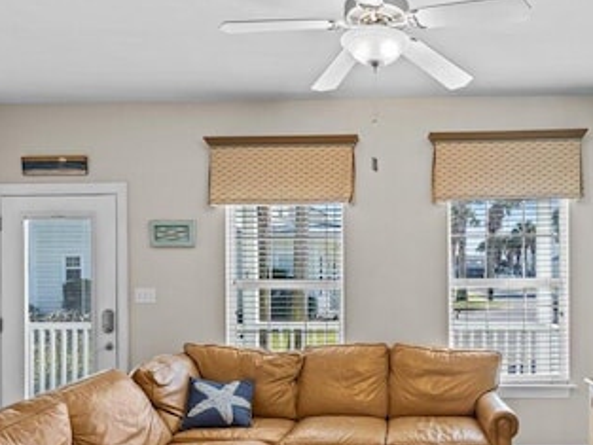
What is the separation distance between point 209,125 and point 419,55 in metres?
2.31

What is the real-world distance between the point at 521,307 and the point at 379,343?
1088 mm

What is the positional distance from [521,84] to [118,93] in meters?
2.78

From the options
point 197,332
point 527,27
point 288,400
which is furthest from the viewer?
point 197,332

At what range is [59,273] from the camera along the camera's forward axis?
4.73 meters

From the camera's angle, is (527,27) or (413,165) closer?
(527,27)

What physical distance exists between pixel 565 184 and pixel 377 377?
6.23 ft

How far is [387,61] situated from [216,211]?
2.34 metres

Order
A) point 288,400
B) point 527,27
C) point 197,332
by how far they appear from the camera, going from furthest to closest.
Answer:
1. point 197,332
2. point 288,400
3. point 527,27

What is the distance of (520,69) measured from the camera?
368cm

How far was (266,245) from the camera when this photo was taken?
14.9 ft

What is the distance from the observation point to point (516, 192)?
4129mm

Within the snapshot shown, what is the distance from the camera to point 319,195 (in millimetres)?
4358

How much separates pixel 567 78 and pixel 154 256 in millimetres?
3148

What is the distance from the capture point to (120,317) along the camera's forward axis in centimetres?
459

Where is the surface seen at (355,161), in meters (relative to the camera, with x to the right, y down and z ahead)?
(0.44, -0.43, 4.39)

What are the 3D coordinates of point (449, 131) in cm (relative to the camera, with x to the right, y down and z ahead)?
(111, -65, 427)

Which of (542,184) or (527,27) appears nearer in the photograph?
(527,27)

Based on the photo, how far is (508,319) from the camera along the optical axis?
4167 millimetres

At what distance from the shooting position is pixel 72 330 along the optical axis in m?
4.68

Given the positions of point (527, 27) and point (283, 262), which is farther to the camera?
point (283, 262)

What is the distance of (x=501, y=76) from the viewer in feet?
12.6

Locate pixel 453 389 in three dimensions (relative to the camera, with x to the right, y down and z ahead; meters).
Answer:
(1.00, 1.05, 3.64)
